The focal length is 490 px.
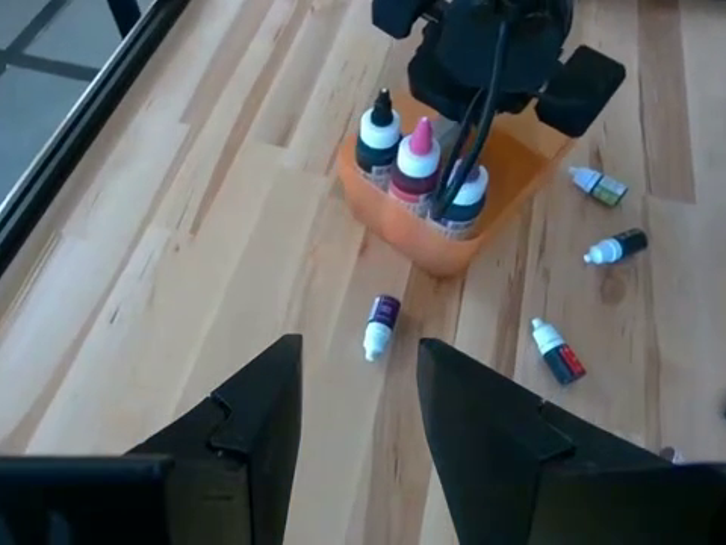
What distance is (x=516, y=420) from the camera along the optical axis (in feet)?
0.23

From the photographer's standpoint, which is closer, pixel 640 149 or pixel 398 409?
pixel 398 409

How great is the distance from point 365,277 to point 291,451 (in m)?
0.30

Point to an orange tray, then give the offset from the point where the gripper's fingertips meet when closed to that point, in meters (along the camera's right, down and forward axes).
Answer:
[502, 188], offset (0.119, -0.093, 0.326)

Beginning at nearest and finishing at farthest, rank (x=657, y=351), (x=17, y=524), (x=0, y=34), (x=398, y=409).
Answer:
(x=17, y=524) → (x=398, y=409) → (x=657, y=351) → (x=0, y=34)

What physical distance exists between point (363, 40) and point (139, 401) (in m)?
0.43

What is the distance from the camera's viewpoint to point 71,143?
0.43m

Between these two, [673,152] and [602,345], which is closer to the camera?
[602,345]

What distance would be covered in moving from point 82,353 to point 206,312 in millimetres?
96

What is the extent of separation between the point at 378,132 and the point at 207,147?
7.73 inches

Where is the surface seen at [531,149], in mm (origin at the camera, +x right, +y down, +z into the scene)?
(152, -112, 459)

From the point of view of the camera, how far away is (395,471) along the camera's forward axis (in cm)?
32.1

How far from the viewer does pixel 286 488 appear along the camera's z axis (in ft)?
0.28

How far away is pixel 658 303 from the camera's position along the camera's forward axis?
1.280 ft

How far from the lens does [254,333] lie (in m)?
0.36

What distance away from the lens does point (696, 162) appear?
0.46 m

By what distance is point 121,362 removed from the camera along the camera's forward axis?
1.136 ft

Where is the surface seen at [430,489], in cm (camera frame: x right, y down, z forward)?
(4.3, 13.9, 31.6)
